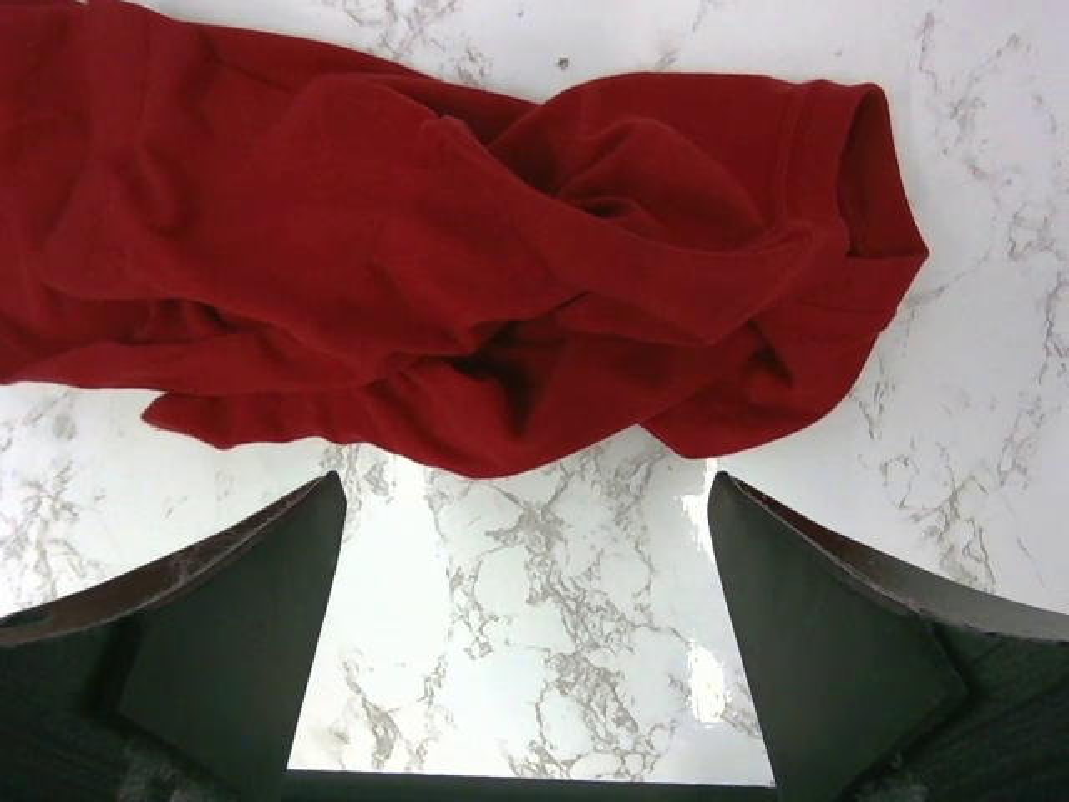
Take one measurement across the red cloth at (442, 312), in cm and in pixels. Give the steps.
Physical size ≈ 15.1 cm
Endpoints: (426, 461), (467, 89)
Size in the image = √((467 − 426)² + (461 − 89)²) = 374 px
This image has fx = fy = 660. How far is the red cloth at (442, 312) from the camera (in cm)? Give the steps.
Depth = focal length × physical size / size in the image = 660 × 15.1 / 374 = 26.6 cm
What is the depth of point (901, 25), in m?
0.249
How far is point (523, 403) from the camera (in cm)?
26.0
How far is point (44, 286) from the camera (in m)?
0.283
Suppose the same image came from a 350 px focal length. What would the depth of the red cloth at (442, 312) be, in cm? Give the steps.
Depth = focal length × physical size / size in the image = 350 × 15.1 / 374 = 14.1 cm
